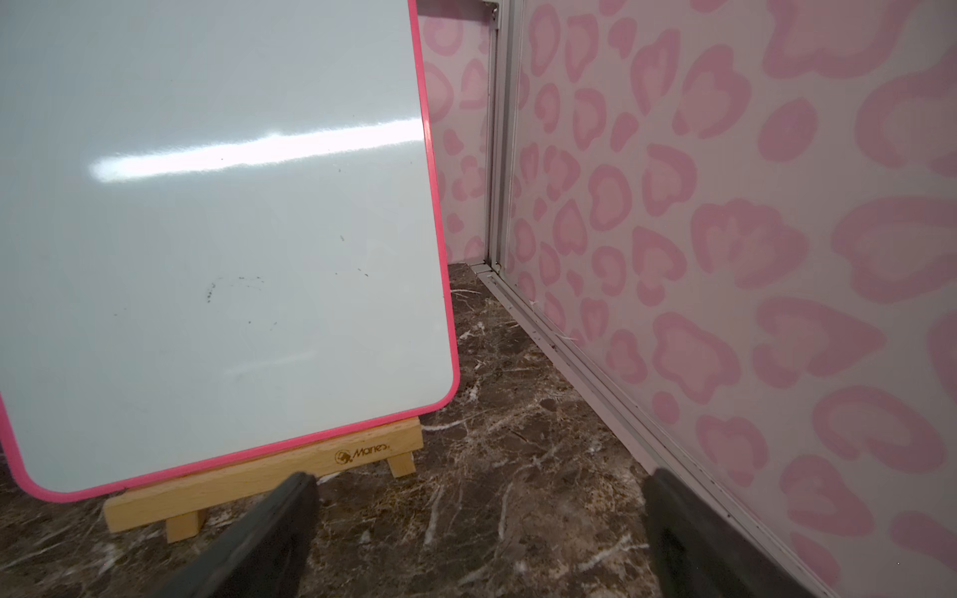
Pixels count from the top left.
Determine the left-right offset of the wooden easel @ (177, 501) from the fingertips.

7.4 in left

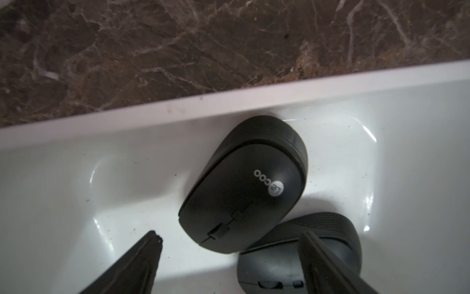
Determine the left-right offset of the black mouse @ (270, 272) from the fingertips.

1.1 in right

